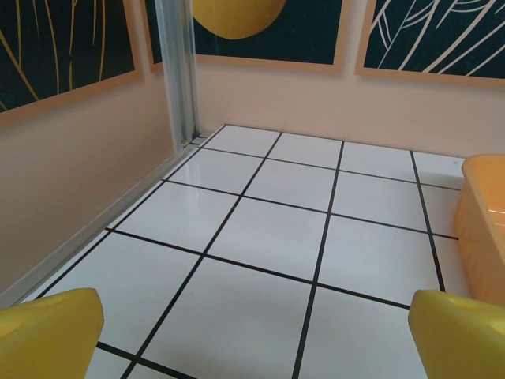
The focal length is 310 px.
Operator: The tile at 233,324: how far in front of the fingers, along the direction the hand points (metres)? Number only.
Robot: 0.088
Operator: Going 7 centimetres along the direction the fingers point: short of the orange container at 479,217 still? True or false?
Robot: true
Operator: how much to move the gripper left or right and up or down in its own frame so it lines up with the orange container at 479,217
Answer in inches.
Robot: 6.7 right and 1.9 down
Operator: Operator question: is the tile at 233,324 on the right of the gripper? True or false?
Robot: false
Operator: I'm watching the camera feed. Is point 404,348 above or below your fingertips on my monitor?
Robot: below
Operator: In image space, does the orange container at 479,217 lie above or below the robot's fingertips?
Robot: above
